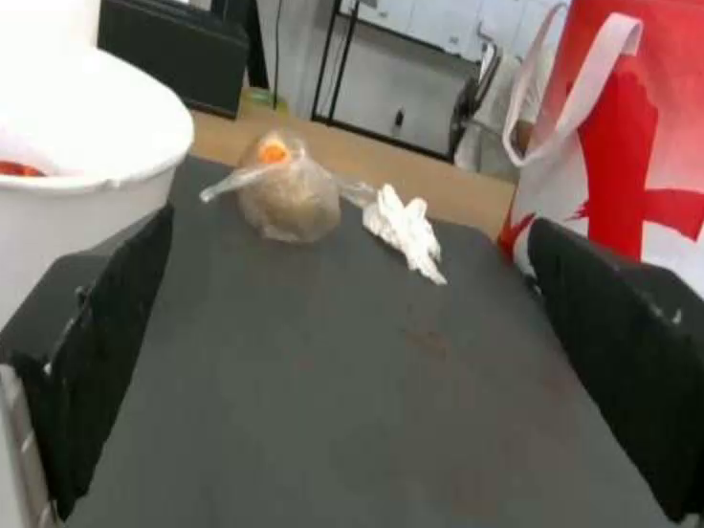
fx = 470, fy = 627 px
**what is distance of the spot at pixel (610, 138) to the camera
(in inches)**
17.0 in

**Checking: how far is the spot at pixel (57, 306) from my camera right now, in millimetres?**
79 mm

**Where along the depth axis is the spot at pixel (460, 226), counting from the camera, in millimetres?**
663 mm

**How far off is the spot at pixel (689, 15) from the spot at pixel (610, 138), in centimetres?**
8.8 cm

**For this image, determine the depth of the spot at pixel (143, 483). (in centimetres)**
22.3 cm

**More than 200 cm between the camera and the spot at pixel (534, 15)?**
yes

